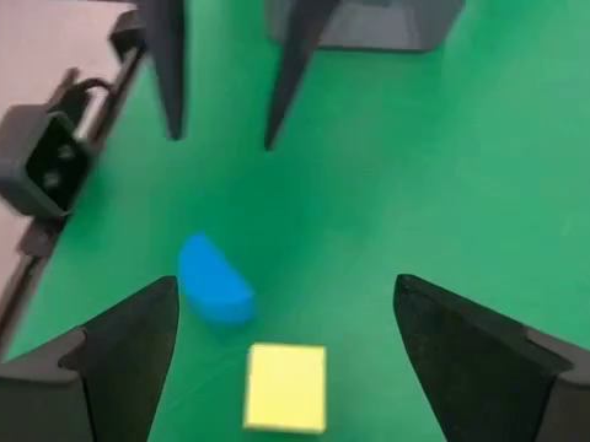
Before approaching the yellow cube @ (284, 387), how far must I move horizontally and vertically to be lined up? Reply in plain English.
0.5 cm to the right and 6.4 cm down, then it's aligned.

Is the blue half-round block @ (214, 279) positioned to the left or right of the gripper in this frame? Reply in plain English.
Left, judging by the image.

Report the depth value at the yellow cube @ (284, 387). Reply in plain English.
It's roughly 16.1 cm from the lens.

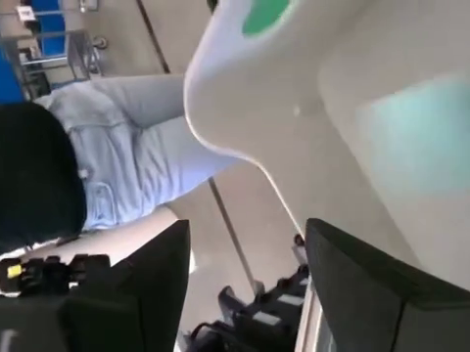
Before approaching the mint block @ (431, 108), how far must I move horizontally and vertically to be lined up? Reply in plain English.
8.3 cm to the right and 3.6 cm up, then it's aligned.

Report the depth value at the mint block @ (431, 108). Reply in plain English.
It's roughly 13.5 cm from the lens.

